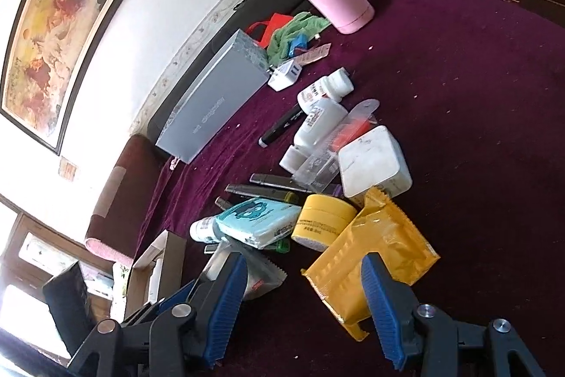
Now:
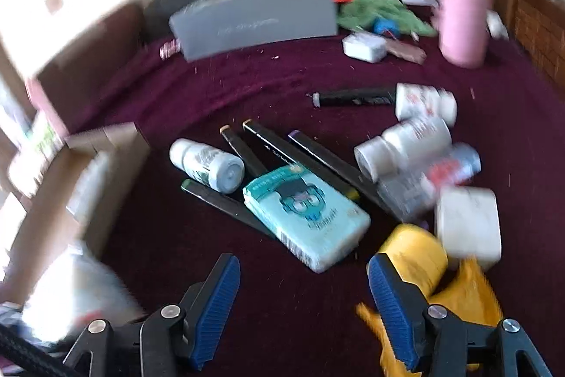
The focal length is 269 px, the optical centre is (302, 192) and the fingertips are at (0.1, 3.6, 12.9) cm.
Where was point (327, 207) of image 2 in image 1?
[266, 209]
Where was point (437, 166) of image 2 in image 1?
[337, 136]
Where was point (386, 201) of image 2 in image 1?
[304, 186]
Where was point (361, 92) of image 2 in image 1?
[286, 116]
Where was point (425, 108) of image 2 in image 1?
[320, 97]
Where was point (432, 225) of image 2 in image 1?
[341, 182]
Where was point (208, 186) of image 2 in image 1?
[215, 241]
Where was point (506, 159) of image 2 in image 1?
[408, 82]
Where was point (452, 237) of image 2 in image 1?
[350, 182]
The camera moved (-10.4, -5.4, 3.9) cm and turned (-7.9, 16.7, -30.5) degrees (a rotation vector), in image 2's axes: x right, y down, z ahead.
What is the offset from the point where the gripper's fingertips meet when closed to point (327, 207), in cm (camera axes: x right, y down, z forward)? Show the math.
In image 1: (266, 209)
Lens distortion: small
With the camera's turn undone = (266, 209) rotated by (7.9, -16.7, 30.5) degrees = (190, 129)
Parallax in x = 190 - 327 = -137 px
Pixels from centre = 190 - 302 = -112 px
Depth = (focal length * move right - pixels from centre * move ahead) / parallax = (269 * (-10.4) - (-112) * 3.9) / (-137) = (-2797.6 - (-436.8)) / (-137) = -2360.8 / (-137) = 17.2 cm
Right of the camera = (x - centre x) * depth / focal length = (327 - 302) * 17.2 / 269 = 1.6 cm
Down from the camera = (y - centre y) * depth / focal length = (207 - 192) * 17.2 / 269 = 1.0 cm
From the fingertips = (right, down, depth) - fingertips = (1.6, 1.0, 17.2) - (0.1, 3.6, 12.9) = (1.5, -2.6, 4.3) cm
Is that point where the fingertips would close? no
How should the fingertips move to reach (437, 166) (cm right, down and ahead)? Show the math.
In image 1: (337, 136)
Lens distortion: too large to triangulate
Depth ≈ 18.2 cm
Right of the camera ≈ 10.1 cm
Down from the camera ≈ -1.9 cm
From the fingertips = (right, down, depth) - fingertips = (10.1, -1.9, 18.2) - (0.1, 3.6, 12.9) = (10.0, -5.5, 5.3) cm
Is that point where the fingertips would close? no
